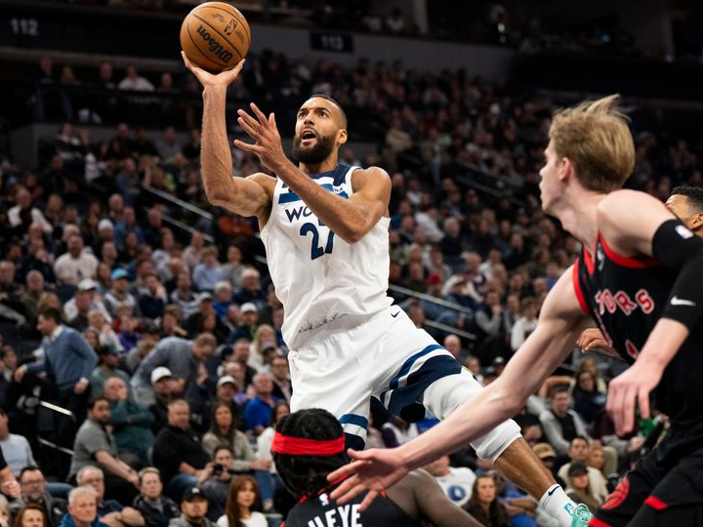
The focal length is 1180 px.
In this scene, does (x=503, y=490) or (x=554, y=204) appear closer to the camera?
(x=554, y=204)

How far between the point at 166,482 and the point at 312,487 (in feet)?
25.9

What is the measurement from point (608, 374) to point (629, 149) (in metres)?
14.2

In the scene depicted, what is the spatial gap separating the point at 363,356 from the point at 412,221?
14.3m

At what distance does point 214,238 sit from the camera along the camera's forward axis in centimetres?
1897

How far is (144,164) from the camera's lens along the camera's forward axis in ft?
65.4

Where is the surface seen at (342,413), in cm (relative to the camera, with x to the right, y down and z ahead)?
(-5, 82, 646)

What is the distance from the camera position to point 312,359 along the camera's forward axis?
6679 mm

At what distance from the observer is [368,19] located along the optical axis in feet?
101

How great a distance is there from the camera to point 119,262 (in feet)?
55.3

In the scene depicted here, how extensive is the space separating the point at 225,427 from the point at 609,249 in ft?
28.5

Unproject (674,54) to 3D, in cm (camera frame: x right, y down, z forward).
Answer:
(1037, -673, 3775)

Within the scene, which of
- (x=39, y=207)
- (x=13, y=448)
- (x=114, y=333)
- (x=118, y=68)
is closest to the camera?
(x=13, y=448)

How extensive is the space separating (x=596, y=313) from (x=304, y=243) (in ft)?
8.96

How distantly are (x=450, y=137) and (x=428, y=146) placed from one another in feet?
4.58

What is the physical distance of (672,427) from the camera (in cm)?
409

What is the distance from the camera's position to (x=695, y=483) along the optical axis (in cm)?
388

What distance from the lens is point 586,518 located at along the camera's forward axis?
551 cm

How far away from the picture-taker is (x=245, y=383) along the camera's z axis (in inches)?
543

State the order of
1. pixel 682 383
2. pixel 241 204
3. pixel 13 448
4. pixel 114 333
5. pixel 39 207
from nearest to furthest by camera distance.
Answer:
pixel 682 383 → pixel 241 204 → pixel 13 448 → pixel 114 333 → pixel 39 207

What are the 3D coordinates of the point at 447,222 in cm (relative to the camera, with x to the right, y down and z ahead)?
(175, -75, 2139)

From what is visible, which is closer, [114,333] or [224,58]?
[224,58]

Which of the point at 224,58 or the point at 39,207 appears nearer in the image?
the point at 224,58
